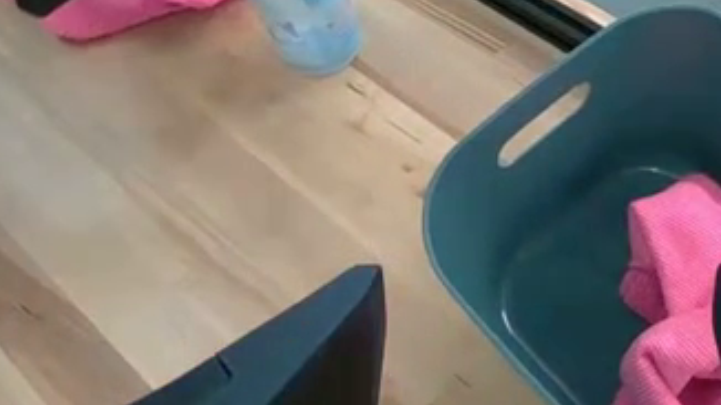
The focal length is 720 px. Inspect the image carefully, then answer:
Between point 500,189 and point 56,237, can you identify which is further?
point 56,237

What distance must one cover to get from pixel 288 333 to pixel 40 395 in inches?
15.91

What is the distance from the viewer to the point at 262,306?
0.433 metres

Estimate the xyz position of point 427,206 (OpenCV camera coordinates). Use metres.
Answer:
(0.029, 0.002, 0.301)

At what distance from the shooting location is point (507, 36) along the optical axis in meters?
0.478

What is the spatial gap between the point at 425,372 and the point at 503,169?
0.122 meters

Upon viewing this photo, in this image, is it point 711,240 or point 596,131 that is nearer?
point 711,240

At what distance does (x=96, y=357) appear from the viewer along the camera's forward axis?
0.443 m

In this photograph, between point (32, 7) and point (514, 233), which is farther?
point (32, 7)

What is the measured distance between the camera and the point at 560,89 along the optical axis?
32.6cm

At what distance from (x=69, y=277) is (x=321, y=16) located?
0.717 feet

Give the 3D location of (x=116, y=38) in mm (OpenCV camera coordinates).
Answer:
(-172, -119, 554)

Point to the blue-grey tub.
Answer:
(542, 136)

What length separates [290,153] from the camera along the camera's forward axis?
1.561 ft

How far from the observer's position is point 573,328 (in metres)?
0.380

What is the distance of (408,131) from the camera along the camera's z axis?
0.463 meters

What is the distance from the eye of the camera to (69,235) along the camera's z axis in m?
0.484

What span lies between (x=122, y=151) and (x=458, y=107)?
223 mm
